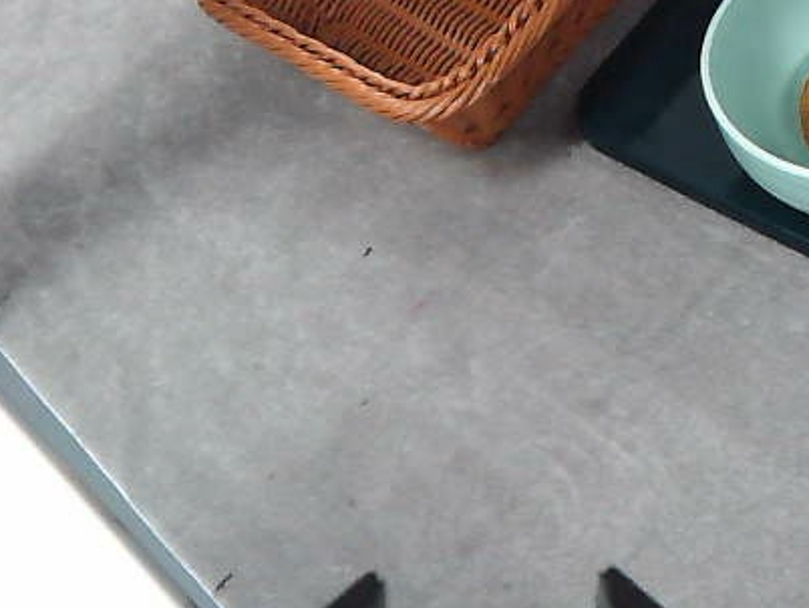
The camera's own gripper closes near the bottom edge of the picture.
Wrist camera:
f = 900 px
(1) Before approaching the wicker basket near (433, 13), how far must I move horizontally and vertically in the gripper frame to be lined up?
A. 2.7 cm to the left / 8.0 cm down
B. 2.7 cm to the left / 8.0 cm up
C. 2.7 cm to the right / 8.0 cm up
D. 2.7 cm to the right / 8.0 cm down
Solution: B
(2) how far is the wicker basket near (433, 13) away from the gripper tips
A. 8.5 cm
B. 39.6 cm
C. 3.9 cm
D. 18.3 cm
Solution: B
